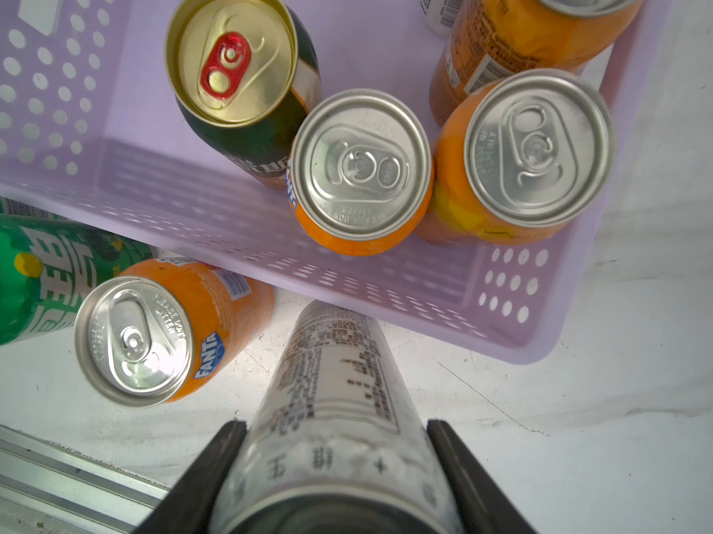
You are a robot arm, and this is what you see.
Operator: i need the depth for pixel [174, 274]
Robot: approximately 5.2in
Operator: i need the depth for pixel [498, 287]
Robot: approximately 7.8in
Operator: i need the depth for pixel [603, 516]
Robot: approximately 9.6in
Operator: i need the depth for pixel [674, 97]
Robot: approximately 9.0in
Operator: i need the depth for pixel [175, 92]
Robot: approximately 4.6in
